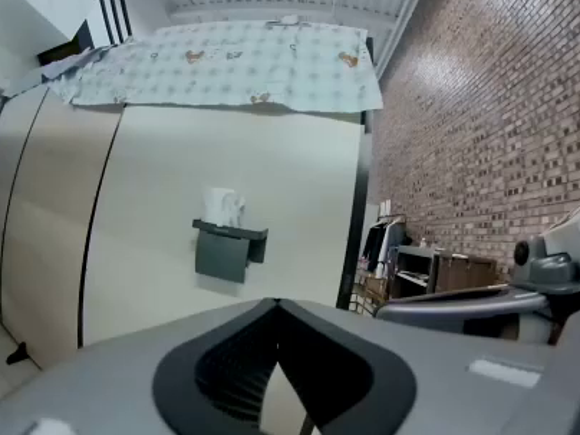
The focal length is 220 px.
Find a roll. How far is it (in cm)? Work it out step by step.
Location: (227, 207)
Endpoints: (204, 205), (243, 209)
Span in the image = sqrt((243 - 204)^2 + (209 - 205)^2) = 39 px
Physical span ≈ 10.3 cm
Depth = focal length * physical span / span in the image = 220 * 10.3 / 39 = 58.1 cm
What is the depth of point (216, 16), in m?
4.323
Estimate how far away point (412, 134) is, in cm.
317.7
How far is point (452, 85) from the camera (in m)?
2.157
